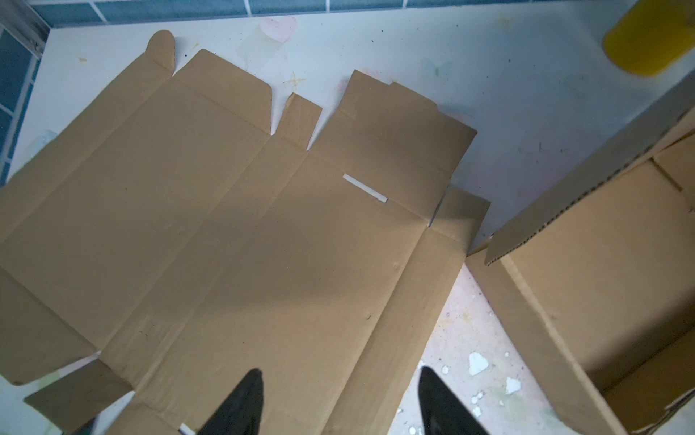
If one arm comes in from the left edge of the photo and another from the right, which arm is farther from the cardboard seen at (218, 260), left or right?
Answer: Right.
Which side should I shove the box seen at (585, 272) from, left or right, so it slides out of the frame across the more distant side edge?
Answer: Right.
